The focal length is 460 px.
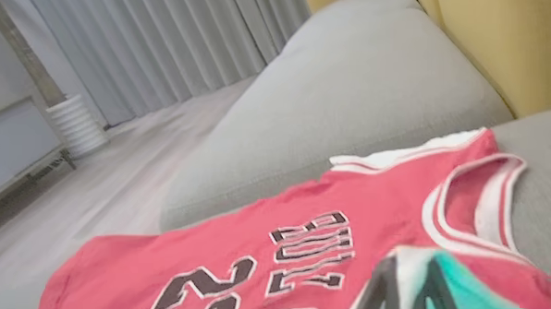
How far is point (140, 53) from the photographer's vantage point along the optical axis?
423.8cm

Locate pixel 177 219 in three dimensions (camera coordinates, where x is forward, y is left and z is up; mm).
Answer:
(725, 139, -98)

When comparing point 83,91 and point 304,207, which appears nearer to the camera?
point 304,207

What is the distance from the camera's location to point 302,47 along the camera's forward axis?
151.0 cm

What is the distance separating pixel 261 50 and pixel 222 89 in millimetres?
465

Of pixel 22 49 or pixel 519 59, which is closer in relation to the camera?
pixel 519 59

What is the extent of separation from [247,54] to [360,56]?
3.167 m

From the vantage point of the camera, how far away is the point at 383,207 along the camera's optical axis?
332mm

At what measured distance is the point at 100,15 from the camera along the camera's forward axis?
13.666ft

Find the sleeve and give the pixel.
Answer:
[495,308]

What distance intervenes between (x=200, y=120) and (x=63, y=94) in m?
1.181

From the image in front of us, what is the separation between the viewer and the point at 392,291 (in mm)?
85

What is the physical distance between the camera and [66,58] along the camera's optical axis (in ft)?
14.158

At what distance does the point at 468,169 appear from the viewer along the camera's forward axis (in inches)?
12.52

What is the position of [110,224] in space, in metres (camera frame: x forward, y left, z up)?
(1.975, 0.624, -0.284)

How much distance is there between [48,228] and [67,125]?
140.5 centimetres

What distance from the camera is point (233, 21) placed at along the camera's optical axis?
13.112ft

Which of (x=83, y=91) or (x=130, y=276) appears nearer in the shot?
(x=130, y=276)
